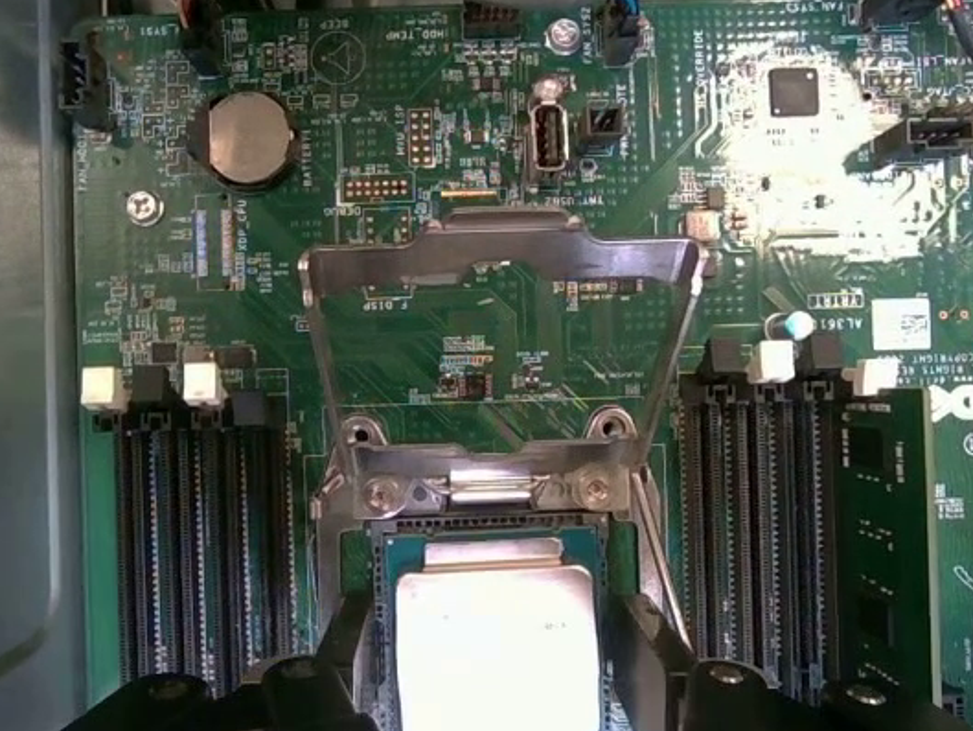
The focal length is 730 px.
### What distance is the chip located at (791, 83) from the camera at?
16.3 centimetres.

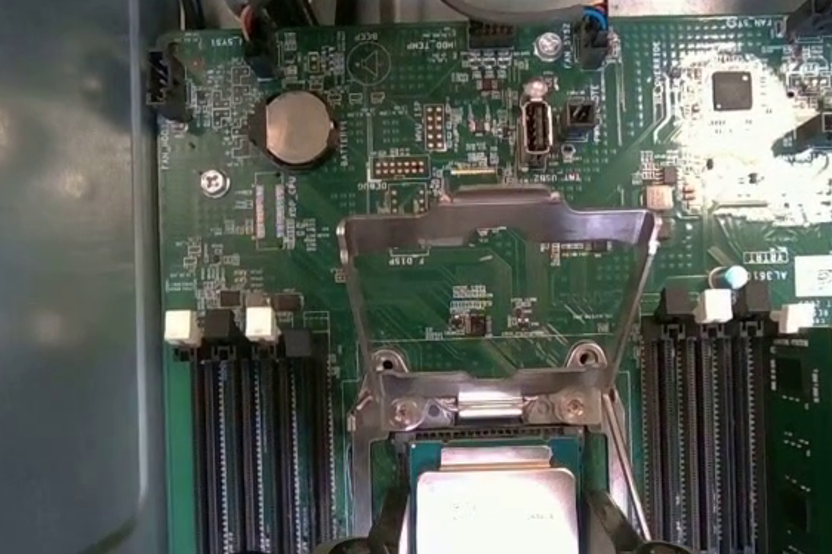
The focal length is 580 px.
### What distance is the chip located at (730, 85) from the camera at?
16.4 centimetres.

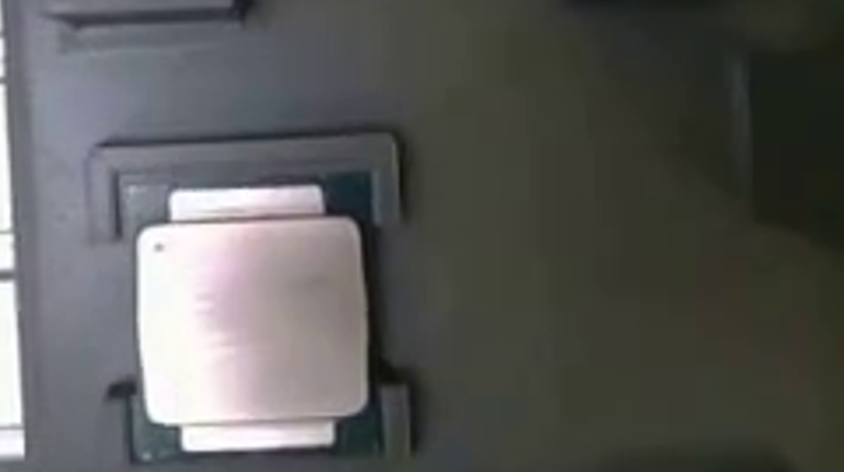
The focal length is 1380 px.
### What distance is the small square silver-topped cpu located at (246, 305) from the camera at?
25.1 centimetres.

